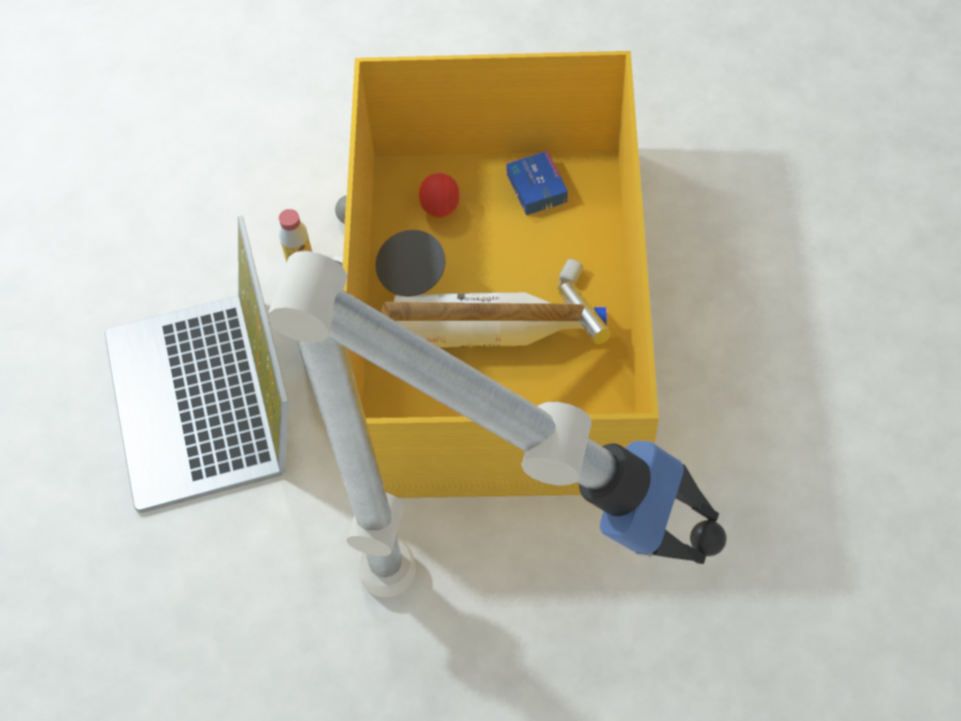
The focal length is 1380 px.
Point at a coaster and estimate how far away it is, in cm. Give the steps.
Position in the image: (410, 263)
Edge pixels: (375, 263), (445, 263)
Span in the image = 445 - 375 = 70 px
True span: about 10.1 cm
Distance = focal length * true span / span in the image = 1380 * 10.1 / 70 = 199.1 cm
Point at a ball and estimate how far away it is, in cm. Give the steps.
Position in the image: (708, 537)
Edge pixels: (692, 527), (724, 546)
Span in the image = sqrt((724 - 692)^2 + (546 - 527)^2) = 37 px
True span: about 3.9 cm
Distance = focal length * true span / span in the image = 1380 * 3.9 / 37 = 145.5 cm
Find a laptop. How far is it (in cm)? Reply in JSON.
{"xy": [201, 395], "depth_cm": 196.3}
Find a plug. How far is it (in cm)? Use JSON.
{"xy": [571, 272], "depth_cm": 203.0}
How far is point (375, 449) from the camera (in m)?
1.756
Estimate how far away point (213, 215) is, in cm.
213.9
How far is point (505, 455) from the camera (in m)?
1.773
